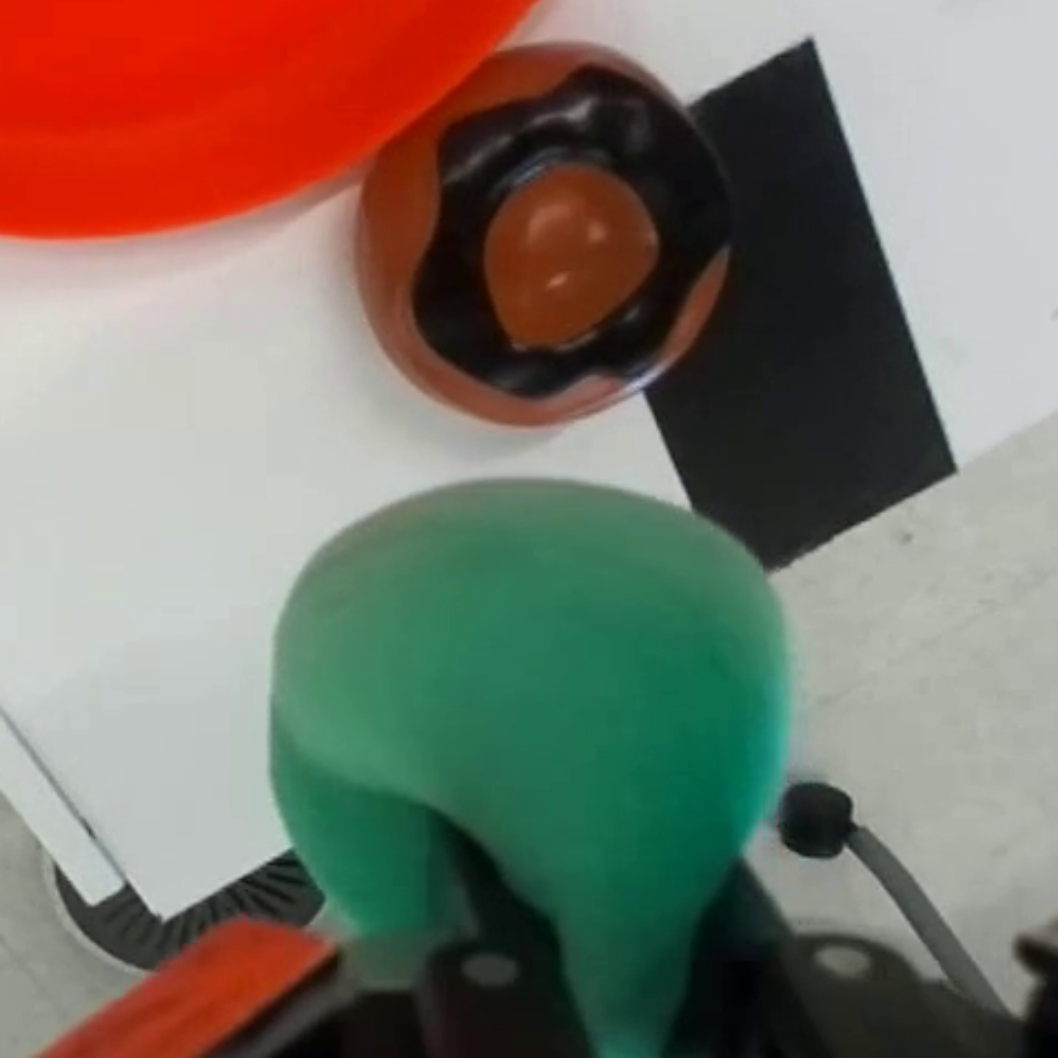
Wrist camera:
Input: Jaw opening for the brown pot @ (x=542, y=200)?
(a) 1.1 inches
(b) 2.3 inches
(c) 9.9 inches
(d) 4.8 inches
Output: (b)
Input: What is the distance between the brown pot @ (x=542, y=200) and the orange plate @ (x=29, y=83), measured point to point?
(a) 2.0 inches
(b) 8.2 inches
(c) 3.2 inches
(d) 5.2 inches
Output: (c)
